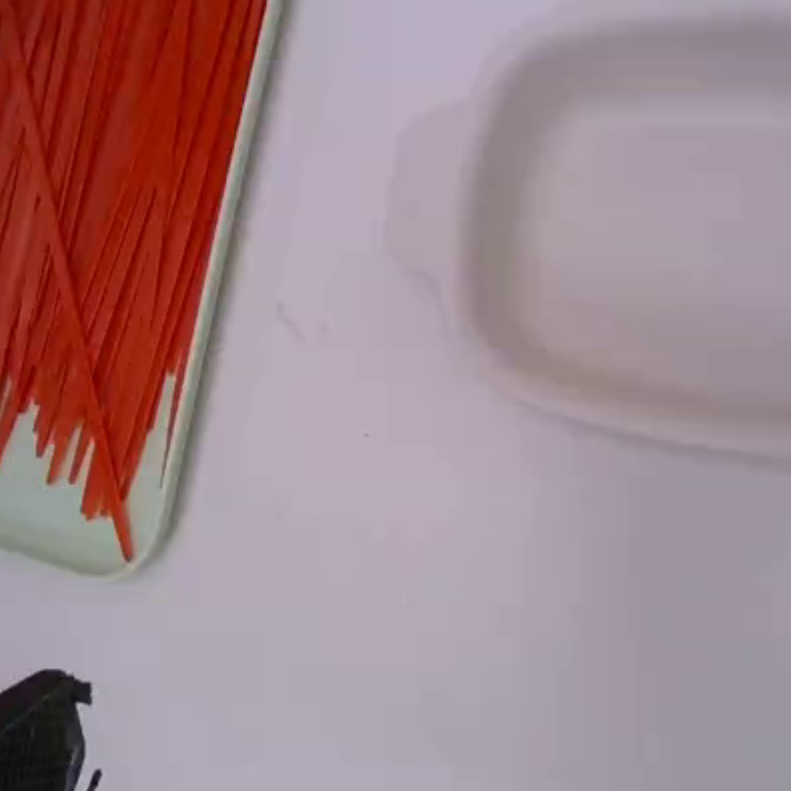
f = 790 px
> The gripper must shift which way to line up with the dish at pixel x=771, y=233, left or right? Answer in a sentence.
To reach the dish at pixel x=771, y=233, the hand has to go right.
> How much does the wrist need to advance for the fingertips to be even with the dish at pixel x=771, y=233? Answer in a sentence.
Along the tool axis, the dish at pixel x=771, y=233 sits beyond the tool tip by 21.4 centimetres.
